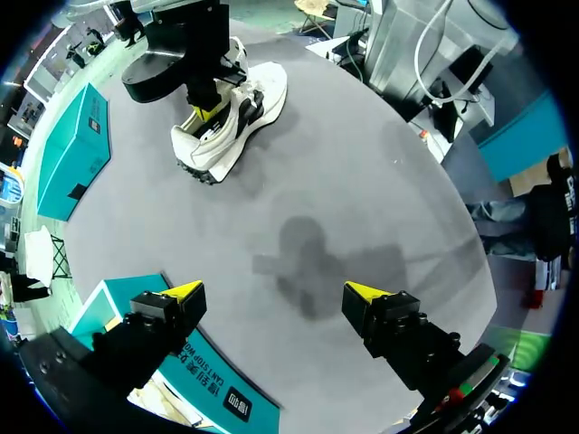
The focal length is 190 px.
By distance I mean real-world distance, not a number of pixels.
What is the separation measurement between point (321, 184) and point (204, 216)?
8.07 inches

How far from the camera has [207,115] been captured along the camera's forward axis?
238 mm

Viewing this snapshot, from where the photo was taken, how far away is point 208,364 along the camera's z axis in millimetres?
218

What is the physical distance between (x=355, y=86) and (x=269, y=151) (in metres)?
0.283

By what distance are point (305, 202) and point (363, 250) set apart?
0.124 metres

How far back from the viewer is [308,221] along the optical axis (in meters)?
0.304

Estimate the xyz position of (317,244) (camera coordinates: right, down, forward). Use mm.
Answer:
(53, 44, 298)

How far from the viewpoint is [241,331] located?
273 millimetres

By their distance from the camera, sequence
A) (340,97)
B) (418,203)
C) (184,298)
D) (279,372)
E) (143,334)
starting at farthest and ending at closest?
(340,97), (418,203), (279,372), (184,298), (143,334)

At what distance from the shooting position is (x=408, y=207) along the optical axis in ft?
1.002

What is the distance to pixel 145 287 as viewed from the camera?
22.7cm

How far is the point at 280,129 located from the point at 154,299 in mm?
341

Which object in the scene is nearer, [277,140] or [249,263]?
[249,263]

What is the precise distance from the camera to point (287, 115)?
342 mm

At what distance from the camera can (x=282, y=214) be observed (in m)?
0.307

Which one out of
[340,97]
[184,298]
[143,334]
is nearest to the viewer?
[143,334]

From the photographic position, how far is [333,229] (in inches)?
11.87

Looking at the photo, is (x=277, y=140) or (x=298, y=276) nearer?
(x=298, y=276)

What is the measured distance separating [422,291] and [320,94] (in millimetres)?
459

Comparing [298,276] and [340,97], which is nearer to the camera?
[298,276]

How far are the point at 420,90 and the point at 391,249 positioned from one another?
674 mm

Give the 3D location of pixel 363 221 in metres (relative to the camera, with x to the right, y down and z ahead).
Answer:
(0.134, 0.007, 0.303)

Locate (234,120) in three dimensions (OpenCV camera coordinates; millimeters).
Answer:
(-74, -145, 258)
